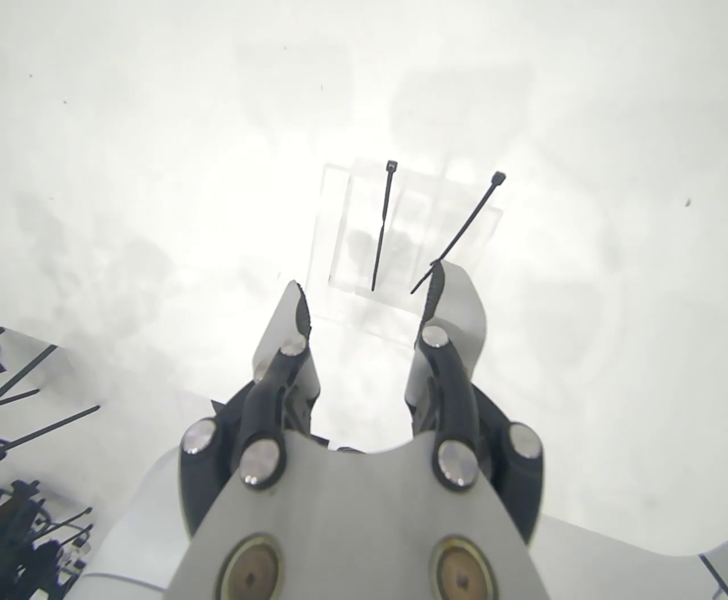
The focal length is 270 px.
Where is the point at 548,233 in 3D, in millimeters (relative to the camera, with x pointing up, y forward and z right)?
(33, 160, 112)

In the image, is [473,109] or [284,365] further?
[473,109]

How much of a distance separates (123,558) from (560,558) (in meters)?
1.85

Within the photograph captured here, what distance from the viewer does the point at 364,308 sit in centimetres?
20.5

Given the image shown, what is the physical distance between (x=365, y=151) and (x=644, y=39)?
0.14 m

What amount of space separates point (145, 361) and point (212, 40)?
1.040 feet

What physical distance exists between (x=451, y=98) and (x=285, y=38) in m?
0.10

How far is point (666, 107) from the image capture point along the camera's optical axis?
124 millimetres

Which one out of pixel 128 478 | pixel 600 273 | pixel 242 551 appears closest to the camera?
pixel 242 551

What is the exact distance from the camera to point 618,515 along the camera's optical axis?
0.784ft

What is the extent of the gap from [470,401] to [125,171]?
0.28 m

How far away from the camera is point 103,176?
205mm

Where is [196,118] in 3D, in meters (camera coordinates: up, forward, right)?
(0.115, 0.172, -0.117)

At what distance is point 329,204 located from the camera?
178 millimetres

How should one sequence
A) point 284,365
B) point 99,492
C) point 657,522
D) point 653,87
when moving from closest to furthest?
1. point 284,365
2. point 653,87
3. point 657,522
4. point 99,492

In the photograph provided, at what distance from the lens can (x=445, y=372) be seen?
0.253 ft

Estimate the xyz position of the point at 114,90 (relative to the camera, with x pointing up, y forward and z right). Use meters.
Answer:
(0.138, 0.175, -0.178)

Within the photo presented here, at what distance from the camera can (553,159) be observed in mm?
144

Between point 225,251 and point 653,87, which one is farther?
point 225,251

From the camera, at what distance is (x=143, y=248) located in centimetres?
22.6

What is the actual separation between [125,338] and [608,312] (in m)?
0.45

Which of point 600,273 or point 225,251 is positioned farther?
point 225,251

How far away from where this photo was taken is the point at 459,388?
7.3 centimetres
